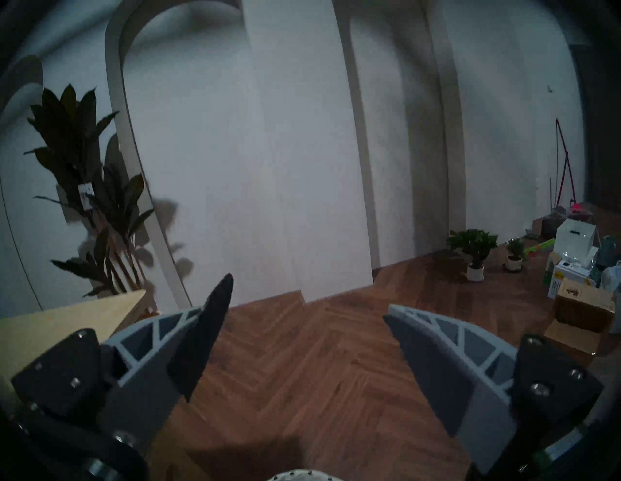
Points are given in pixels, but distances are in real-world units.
Determine the distance from point <175, 377> to point <406, 412>. Tell me briefly.
Answer: I'd say 100 centimeters.
How much distance separates the camera from point <145, 83>? Tell me briefly.
Answer: The depth is 120 centimeters.
Please tell me the depth of point <406, 412> as seen from the camera. Tell me briefly.
Answer: Estimated at 78 centimeters.
